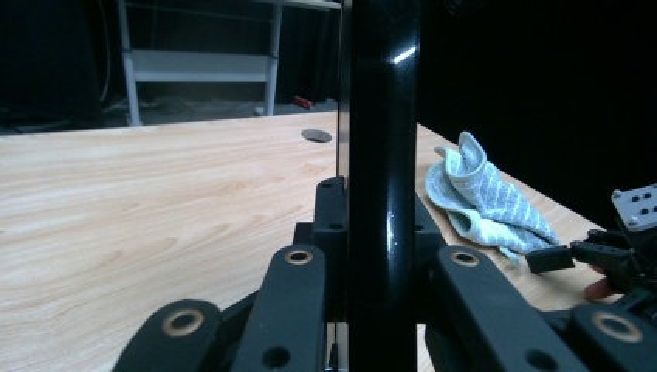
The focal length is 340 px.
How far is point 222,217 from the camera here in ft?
1.093

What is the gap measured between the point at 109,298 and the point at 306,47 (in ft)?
7.175

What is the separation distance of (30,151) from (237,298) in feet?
0.974

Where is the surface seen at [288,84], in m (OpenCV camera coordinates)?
(-0.258, -0.681, 2.258)

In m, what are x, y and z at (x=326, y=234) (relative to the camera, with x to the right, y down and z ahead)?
(0.000, 0.012, 0.082)

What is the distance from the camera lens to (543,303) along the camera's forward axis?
0.323 m

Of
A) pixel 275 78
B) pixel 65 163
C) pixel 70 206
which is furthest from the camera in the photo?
pixel 275 78

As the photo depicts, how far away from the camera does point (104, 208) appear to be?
0.311 metres

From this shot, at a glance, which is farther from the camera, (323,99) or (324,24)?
(323,99)

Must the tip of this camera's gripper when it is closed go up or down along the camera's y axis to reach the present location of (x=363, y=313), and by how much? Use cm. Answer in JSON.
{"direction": "down", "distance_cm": 2.0}

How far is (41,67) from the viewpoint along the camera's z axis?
4.106ft

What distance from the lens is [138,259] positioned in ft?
0.893

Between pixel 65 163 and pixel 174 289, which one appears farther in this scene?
pixel 65 163

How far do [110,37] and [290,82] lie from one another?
3.485 feet

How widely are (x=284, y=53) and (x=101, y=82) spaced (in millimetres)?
1019

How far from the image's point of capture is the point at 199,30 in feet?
5.342

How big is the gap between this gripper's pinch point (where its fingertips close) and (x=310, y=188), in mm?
298

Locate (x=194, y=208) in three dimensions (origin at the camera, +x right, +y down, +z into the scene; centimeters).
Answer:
(-13.3, 2.3, 33.6)

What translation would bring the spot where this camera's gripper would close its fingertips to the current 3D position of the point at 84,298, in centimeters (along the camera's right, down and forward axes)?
(-18.2, 7.3, 12.3)

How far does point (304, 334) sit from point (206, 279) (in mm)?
241

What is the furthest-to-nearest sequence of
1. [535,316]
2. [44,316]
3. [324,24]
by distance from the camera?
[324,24]
[44,316]
[535,316]

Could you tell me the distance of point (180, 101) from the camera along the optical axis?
197.2 cm

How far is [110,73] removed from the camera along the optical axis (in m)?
1.543

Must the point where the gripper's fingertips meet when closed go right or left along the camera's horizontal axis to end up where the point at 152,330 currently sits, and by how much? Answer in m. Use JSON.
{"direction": "left", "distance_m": 0.040}

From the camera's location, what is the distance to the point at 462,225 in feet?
1.255

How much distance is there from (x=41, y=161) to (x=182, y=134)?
0.507 feet
